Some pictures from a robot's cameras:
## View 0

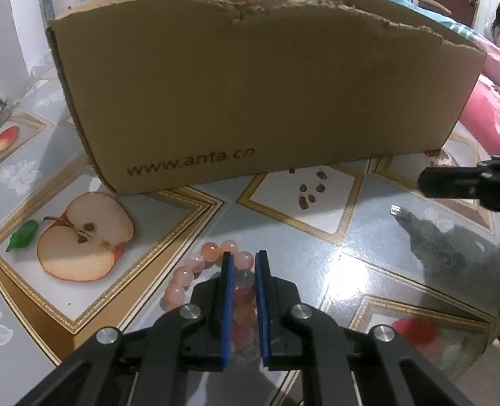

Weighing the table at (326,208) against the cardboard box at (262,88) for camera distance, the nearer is the cardboard box.
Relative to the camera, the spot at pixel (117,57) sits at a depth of 8.5 cm.
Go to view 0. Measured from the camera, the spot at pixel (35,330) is 9.0 cm away.
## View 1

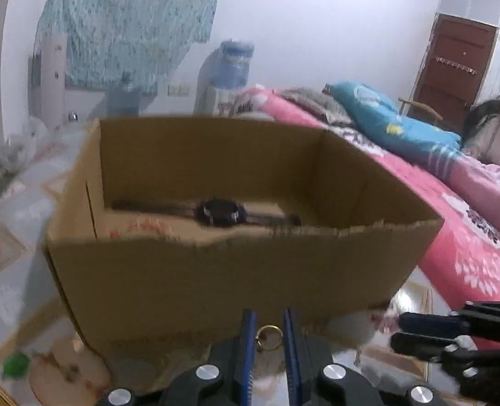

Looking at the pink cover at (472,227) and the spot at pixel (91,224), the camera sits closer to the spot at pixel (91,224).
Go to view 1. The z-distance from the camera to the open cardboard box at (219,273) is 14.9 cm.
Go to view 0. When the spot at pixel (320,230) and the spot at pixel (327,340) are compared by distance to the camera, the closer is the spot at pixel (327,340).
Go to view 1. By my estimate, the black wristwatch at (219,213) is 32.4 cm from the camera.
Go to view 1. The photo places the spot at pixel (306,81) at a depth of 221.6 cm.
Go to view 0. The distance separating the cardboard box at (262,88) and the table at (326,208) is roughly 7.8 cm.
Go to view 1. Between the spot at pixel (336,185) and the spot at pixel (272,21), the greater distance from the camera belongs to the spot at pixel (272,21).
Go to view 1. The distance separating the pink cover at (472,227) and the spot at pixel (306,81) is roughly 208.9 cm.
